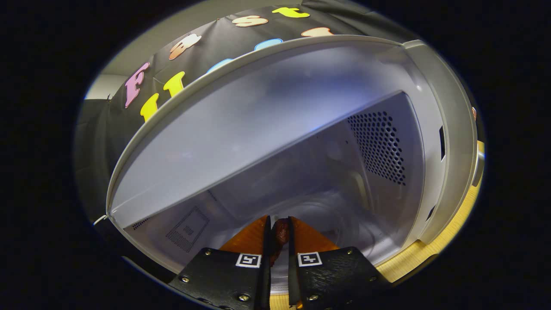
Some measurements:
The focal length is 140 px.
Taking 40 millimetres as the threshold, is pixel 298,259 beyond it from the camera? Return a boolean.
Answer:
true
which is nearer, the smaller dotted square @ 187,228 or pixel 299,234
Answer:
Depth-wise, of the smaller dotted square @ 187,228 and pixel 299,234, the nearer is pixel 299,234.
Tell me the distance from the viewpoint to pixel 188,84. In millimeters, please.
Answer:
The distance between the lens and pixel 188,84 is 411 millimetres.
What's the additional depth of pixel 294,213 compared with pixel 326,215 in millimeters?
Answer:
Depth-wise, pixel 294,213 exceeds pixel 326,215 by 49 millimetres.
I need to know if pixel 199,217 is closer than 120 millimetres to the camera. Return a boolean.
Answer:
false
